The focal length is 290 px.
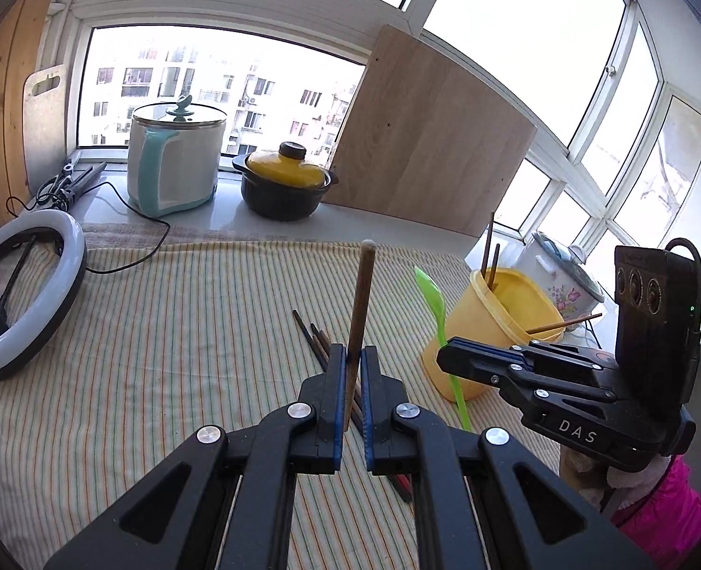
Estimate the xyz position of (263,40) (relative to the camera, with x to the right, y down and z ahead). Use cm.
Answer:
(-17.7, -49.2, 41.1)

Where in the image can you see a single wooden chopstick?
(361, 303)

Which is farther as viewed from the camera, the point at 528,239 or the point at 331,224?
the point at 528,239

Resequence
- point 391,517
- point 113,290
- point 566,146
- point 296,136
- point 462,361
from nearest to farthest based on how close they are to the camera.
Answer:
1. point 462,361
2. point 391,517
3. point 113,290
4. point 296,136
5. point 566,146

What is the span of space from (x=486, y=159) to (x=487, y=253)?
534 millimetres

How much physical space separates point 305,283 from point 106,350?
267 mm

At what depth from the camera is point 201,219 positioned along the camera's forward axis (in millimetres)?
413

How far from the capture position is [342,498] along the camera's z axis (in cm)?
20.3

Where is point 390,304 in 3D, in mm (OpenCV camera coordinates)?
(59, 29, 427)

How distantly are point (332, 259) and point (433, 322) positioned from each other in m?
0.186

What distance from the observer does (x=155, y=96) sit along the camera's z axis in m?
0.406

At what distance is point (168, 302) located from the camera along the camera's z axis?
0.278 meters

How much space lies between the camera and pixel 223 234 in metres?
0.398

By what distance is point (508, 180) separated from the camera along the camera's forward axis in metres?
0.743

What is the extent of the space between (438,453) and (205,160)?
0.463 metres

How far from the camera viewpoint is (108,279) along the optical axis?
25.5cm

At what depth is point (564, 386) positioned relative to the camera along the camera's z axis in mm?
113

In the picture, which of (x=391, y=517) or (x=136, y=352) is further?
(x=136, y=352)
